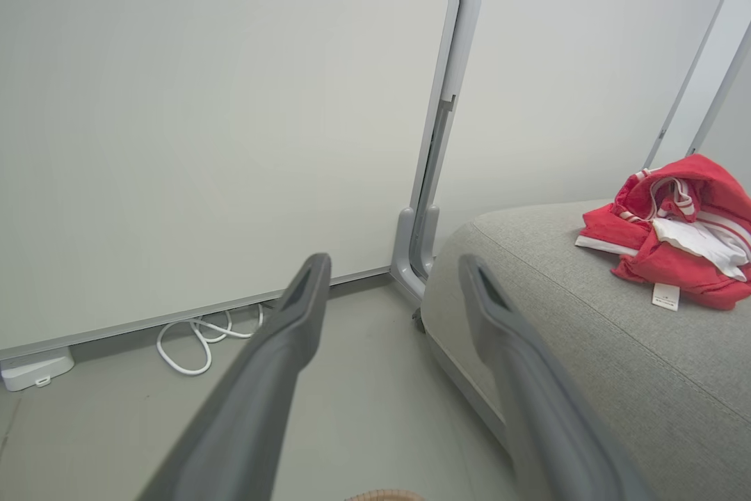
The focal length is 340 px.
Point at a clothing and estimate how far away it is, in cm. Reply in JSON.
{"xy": [685, 199], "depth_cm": 39.1}
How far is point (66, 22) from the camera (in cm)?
37.2
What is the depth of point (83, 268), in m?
0.504
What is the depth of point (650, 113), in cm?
119.2
